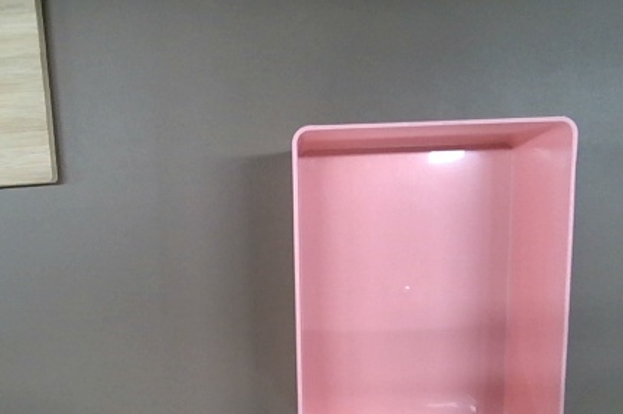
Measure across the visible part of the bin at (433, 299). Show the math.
Physical size ≈ 25.7 cm
Opposite edges: (295, 301), (568, 296)
Size in the image = √((568 - 295)² + (301 - 296)²) = 273 px
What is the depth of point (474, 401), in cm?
60.6
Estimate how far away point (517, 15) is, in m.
0.55
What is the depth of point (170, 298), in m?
0.60
